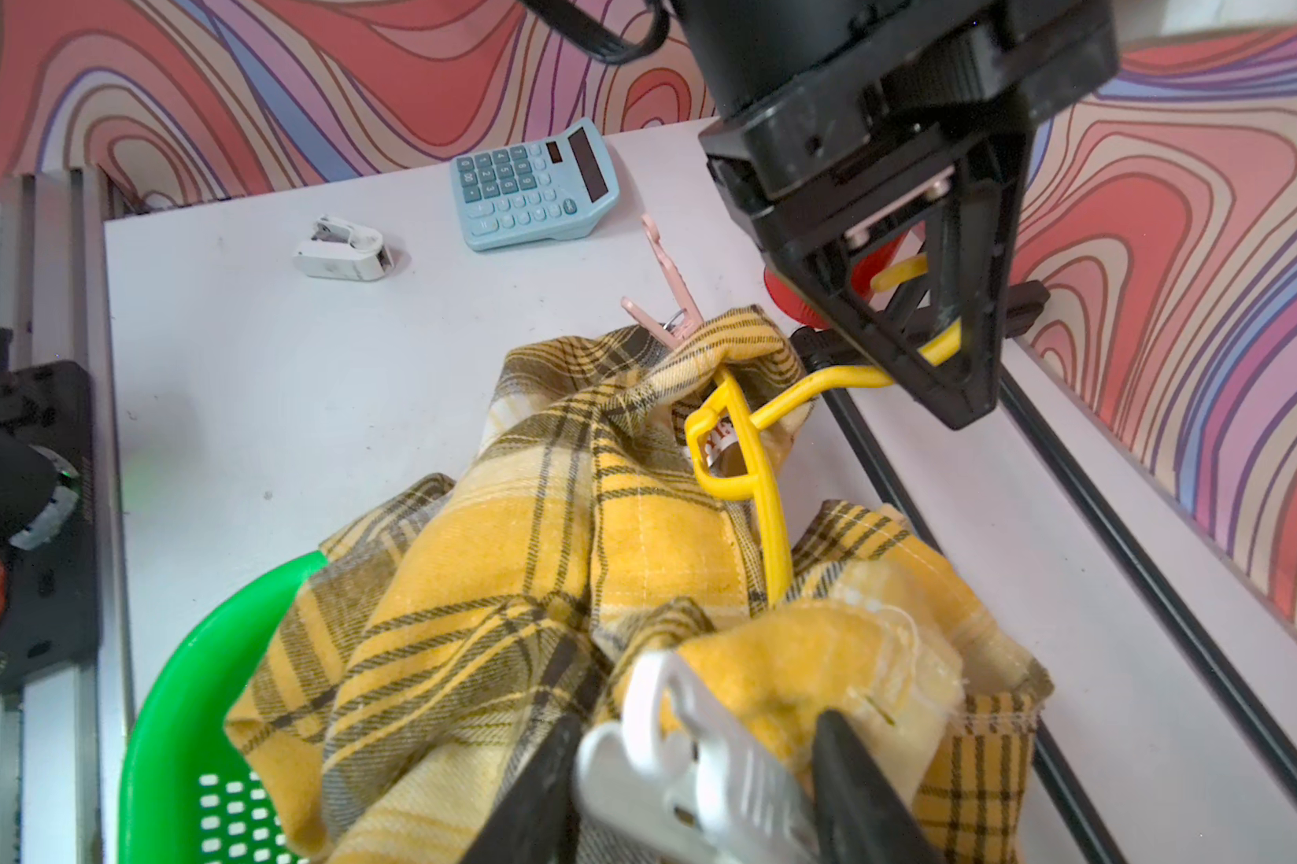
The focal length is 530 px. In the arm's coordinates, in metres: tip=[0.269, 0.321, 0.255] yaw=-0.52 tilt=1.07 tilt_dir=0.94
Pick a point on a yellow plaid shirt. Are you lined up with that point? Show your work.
Yellow plaid shirt: pixel (497, 591)
Spot straight below the gripper: (620, 796)
Error right in the image ≈ -0.051 m
Error up in the image ≈ 0.041 m
Image right, in the arm's axes = (cos(yaw), sin(yaw)) = (cos(-0.52), sin(-0.52)) = (0.868, -0.497)
Image up, in the arm's axes = (-sin(yaw), cos(yaw)) = (0.497, 0.868)
Move = error right × image right + error up × image up = -0.051 × (0.868, -0.497) + 0.041 × (0.497, 0.868) = (-0.024, 0.061) m
Goal = tip + move = (0.269, 0.321) + (-0.024, 0.061) = (0.245, 0.382) m
Length of the move = √((-0.024)² + 0.061²) = 0.066 m
Lined up (within 0.02 m)? 0.066 ≥ 0.02, so no
